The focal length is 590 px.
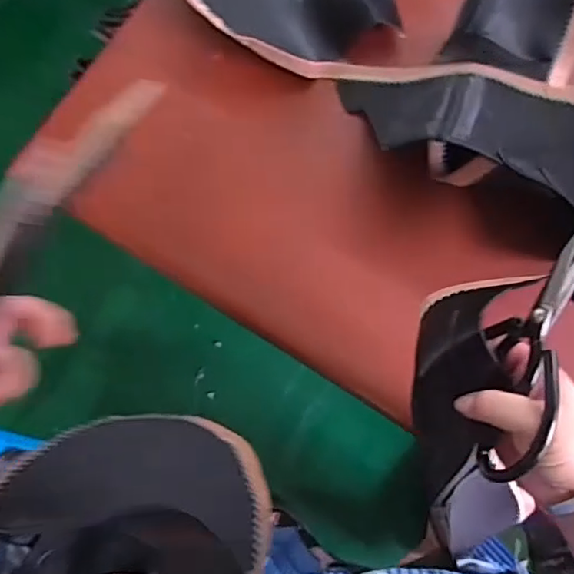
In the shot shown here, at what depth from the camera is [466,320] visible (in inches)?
14.34

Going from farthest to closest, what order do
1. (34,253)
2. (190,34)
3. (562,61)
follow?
(34,253) > (190,34) > (562,61)

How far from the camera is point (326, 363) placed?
558 mm

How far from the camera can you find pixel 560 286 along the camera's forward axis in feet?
1.143

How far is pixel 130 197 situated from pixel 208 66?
0.563 feet

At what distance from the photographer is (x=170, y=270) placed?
1.861 feet

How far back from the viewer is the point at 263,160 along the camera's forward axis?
1.926 feet

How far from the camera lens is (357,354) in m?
0.552

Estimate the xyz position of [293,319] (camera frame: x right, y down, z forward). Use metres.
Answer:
(0.010, 0.031, 0.565)

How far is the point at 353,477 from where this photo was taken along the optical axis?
4.119ft

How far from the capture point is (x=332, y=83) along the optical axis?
1.995 feet

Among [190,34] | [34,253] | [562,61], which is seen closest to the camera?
[562,61]

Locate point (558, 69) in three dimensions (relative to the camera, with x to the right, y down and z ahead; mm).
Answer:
(275, -219, 567)

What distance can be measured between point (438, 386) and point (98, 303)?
112.7cm

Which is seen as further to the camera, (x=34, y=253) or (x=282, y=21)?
(x=34, y=253)

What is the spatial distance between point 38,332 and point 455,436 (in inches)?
10.30

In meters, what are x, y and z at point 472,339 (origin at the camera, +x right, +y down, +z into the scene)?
(0.117, 0.033, 0.353)

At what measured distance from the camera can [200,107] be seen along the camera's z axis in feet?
2.005

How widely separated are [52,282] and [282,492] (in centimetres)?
67.8

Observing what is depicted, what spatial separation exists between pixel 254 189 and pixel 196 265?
0.092 m

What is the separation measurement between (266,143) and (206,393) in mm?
852
